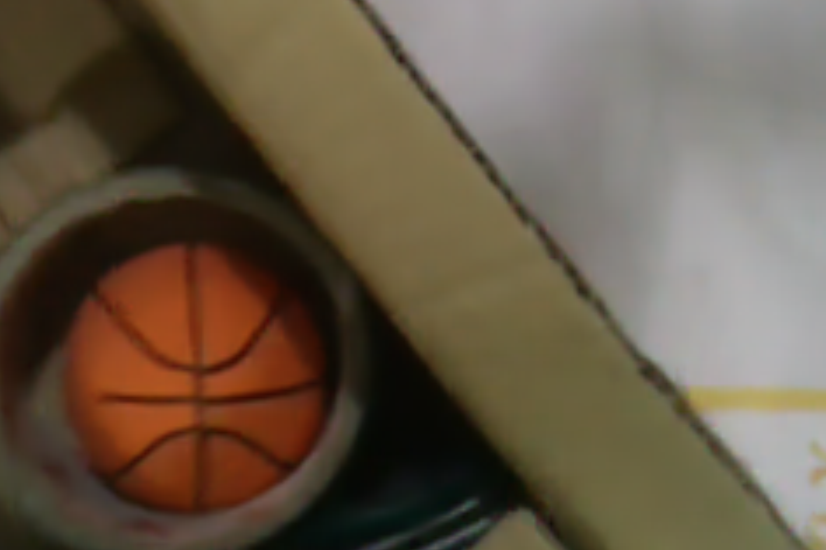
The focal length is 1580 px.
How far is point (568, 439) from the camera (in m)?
0.227
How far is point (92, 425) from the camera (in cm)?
33.4
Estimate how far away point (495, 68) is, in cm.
38.9
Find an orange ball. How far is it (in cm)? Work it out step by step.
Position in the image: (194, 348)
Opposite edges: (197, 243), (197, 509)
Apparent size = 509 − 243 = 266 px
True size ≈ 5.6 cm
Depth = focal length × true size / apparent size = 1580 × 5.6 / 266 = 33.3 cm
